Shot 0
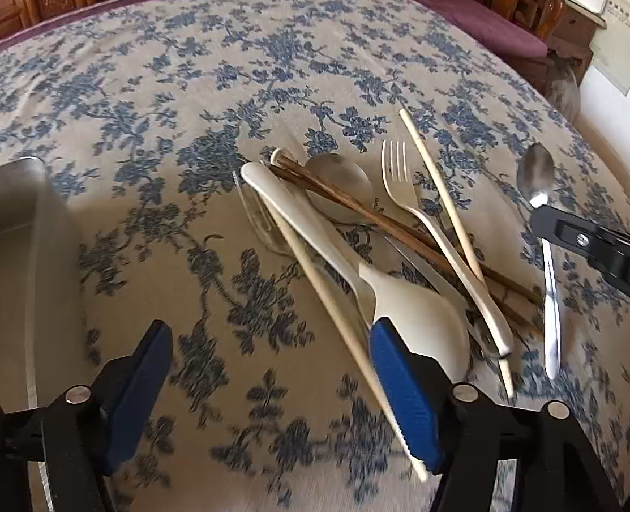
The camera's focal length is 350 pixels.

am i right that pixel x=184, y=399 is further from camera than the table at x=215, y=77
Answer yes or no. no
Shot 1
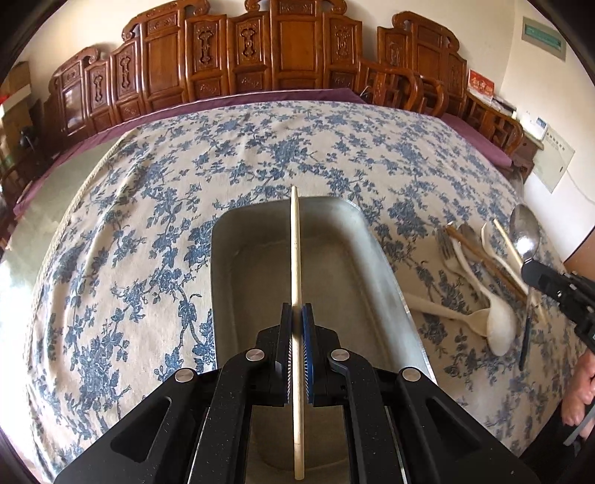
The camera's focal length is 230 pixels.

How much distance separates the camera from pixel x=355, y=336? 17.5 cm
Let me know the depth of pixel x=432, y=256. 22.7 cm
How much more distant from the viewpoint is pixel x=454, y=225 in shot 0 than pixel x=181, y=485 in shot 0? 7.5 cm
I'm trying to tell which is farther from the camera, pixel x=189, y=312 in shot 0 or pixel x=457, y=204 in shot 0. pixel x=457, y=204 in shot 0
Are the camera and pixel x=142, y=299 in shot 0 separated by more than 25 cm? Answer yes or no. no
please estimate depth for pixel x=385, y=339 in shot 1 16.7 cm
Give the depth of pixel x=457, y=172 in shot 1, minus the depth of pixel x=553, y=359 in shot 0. 18.4 cm
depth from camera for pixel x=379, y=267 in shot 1 16.3 cm
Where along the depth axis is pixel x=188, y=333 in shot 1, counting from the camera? 17.1 cm
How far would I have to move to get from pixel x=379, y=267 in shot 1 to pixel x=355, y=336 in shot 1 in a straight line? 6.0 cm
